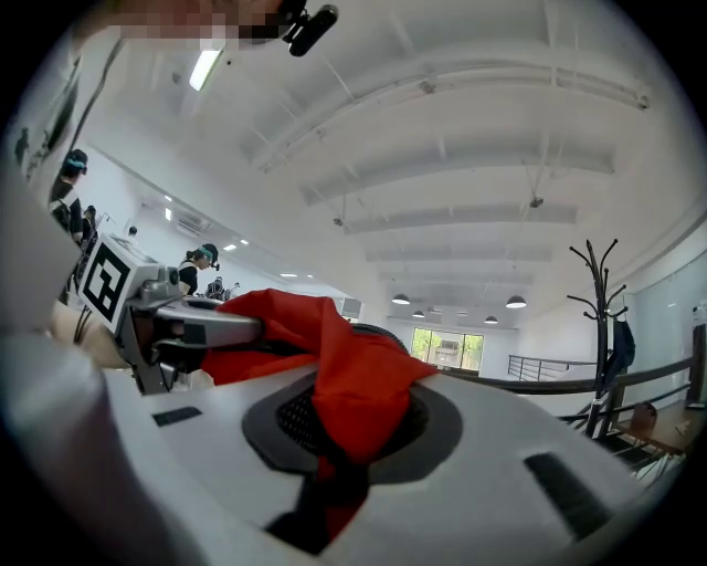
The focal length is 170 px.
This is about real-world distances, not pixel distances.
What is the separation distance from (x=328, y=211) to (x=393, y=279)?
3564 mm

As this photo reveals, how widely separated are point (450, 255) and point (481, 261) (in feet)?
3.177

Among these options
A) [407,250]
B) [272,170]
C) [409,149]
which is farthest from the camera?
[407,250]

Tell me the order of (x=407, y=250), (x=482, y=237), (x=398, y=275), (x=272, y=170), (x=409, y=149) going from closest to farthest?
1. (x=409, y=149)
2. (x=272, y=170)
3. (x=482, y=237)
4. (x=407, y=250)
5. (x=398, y=275)

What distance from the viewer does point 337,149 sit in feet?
7.534

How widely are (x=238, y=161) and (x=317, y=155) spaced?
1.441 meters

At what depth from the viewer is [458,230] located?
352.8 cm

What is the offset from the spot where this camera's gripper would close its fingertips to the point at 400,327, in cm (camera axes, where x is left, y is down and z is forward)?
(-235.3, 242.7, 804.5)

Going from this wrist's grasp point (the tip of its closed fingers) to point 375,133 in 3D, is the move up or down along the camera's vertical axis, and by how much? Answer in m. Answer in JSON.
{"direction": "up", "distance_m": 2.117}

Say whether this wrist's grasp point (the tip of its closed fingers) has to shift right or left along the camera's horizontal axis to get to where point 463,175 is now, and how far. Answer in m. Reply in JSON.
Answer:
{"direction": "right", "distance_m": 1.800}

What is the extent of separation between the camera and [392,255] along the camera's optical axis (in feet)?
17.510

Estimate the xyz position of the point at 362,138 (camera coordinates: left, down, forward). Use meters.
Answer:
(-0.127, -2.062, 2.035)

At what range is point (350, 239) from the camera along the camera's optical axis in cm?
505.9

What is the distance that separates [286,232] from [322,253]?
3.868ft

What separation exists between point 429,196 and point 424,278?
351.2 centimetres

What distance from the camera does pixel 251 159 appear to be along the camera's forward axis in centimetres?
235.0

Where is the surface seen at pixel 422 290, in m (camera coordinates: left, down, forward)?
(-2.865, 0.469, 6.719)

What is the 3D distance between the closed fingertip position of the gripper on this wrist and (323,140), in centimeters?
302.8

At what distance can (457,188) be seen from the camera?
2504 millimetres

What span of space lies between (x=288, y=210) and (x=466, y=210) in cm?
383.1

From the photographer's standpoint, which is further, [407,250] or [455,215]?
[407,250]

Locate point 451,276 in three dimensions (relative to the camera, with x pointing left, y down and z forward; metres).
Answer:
(-3.354, -0.072, 5.315)

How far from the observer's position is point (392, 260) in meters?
5.402

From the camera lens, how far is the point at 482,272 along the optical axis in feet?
15.043

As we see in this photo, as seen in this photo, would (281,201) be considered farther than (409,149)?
Yes

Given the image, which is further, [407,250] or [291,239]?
[407,250]

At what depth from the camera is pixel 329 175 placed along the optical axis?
2846 mm
